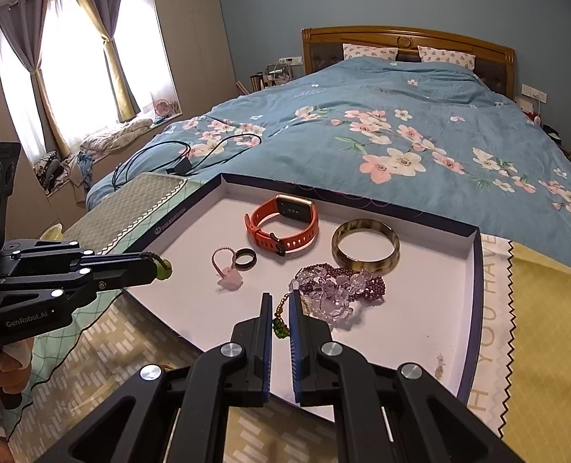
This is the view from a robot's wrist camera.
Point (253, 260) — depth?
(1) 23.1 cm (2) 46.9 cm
1
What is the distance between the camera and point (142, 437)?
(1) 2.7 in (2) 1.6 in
2
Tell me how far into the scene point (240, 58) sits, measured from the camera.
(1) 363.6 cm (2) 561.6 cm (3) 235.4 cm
3
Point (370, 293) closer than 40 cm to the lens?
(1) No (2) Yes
2
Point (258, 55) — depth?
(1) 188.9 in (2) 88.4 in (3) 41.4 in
2
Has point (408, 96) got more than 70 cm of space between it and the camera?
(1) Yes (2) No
1
